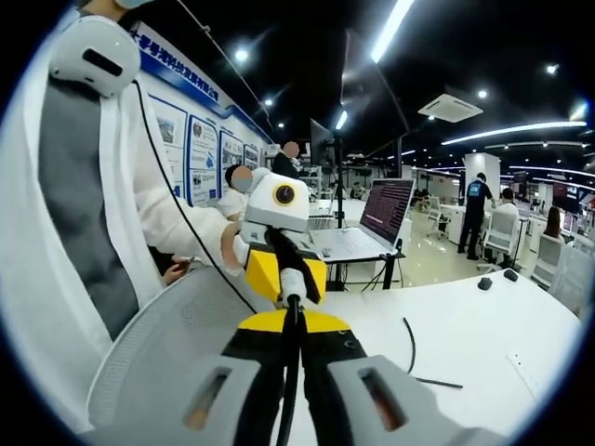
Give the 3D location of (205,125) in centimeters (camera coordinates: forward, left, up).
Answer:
(203.5, 113.5, 122.5)

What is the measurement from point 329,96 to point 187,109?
2474 mm

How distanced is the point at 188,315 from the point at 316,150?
1429mm

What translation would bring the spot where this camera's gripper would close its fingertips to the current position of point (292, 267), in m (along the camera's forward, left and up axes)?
(0.054, 0.008, 0.022)

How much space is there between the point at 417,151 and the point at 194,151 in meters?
5.390

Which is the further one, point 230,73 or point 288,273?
point 230,73

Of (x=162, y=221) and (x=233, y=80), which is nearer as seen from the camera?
(x=162, y=221)

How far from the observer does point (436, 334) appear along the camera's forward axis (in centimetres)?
35.7

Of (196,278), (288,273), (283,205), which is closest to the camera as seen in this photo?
(288,273)

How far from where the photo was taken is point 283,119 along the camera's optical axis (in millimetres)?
4158

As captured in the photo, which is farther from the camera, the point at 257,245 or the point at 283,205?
the point at 283,205

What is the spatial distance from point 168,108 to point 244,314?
77.81 inches

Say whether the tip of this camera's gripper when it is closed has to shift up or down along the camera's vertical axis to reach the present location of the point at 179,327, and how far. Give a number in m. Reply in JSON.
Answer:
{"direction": "down", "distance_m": 0.086}

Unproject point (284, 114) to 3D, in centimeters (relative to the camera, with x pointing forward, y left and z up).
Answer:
(391.3, 27.2, 245.5)

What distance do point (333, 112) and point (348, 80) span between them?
3584 millimetres

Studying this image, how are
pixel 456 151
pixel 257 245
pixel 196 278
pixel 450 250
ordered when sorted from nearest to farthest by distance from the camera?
1. pixel 257 245
2. pixel 196 278
3. pixel 450 250
4. pixel 456 151

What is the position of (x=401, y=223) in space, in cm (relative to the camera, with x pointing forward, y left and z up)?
(55.9, -32.9, 0.2)

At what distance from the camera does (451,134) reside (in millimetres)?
3324

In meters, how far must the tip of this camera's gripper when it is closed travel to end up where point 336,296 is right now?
0.524

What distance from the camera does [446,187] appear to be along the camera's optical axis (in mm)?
4315

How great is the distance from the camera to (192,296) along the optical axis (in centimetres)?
26.3

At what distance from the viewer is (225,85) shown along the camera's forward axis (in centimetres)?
231.1

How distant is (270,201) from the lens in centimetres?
23.1

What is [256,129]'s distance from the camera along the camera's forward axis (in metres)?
3.713

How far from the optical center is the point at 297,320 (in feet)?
0.364

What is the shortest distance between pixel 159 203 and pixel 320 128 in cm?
146.4

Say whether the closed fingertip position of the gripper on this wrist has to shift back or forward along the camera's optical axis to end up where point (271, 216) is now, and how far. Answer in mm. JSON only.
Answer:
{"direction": "forward", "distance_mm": 109}
